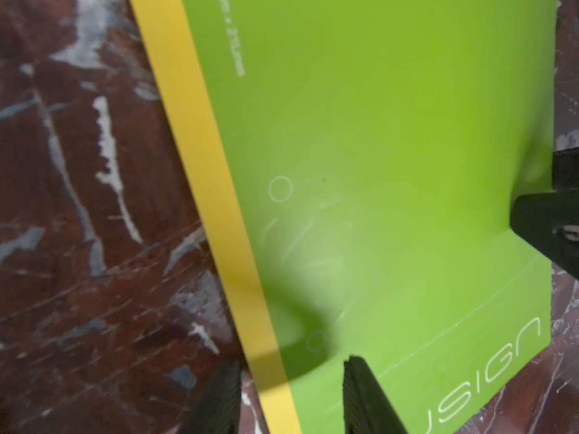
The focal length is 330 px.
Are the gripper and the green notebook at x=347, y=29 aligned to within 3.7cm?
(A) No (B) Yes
A
